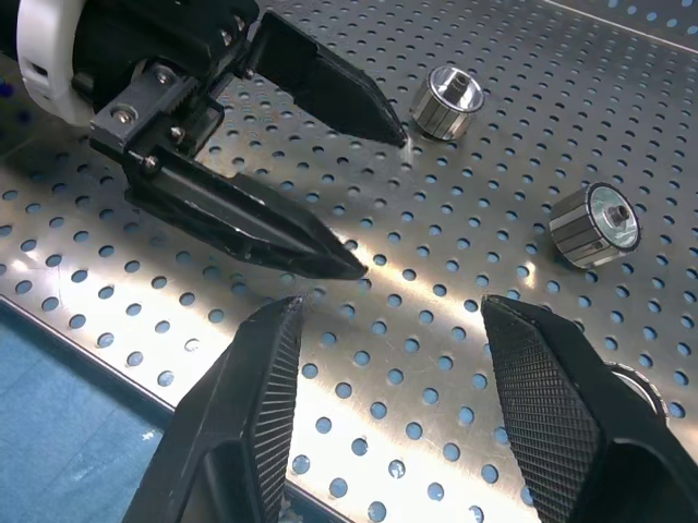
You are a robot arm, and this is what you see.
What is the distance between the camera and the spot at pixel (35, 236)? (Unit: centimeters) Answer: Maybe 19.3 centimeters.
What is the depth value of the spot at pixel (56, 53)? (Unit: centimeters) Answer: Maybe 11.4 centimeters.
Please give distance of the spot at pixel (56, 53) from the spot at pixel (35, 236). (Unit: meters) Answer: About 0.110 meters, straight-line.
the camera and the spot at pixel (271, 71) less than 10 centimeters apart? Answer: Nope.
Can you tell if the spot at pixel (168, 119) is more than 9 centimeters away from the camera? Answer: Yep.
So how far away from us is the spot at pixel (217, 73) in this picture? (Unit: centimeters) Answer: Estimated at 13.9 centimeters.
